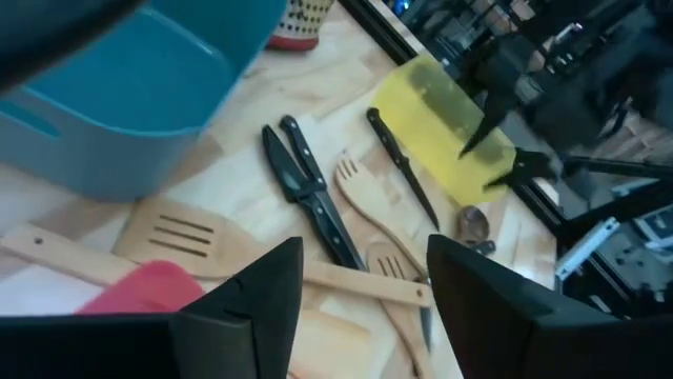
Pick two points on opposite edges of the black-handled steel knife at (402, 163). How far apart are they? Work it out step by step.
Actual size: about 20.4 cm
Endpoints: (369, 108), (438, 221)
Apparent size = sqrt((438 - 369)^2 + (221 - 108)^2) = 132 px
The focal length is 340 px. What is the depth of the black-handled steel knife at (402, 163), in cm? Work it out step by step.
Distance from the camera = focal length * actual size / apparent size = 340 * 20.4 / 132 = 52.5 cm
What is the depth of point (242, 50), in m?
0.395
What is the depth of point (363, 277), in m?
0.349
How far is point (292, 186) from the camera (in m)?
0.366
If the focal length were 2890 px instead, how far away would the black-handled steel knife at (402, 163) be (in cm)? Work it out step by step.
Distance from the camera = focal length * actual size / apparent size = 2890 * 20.4 / 132 = 446.6 cm
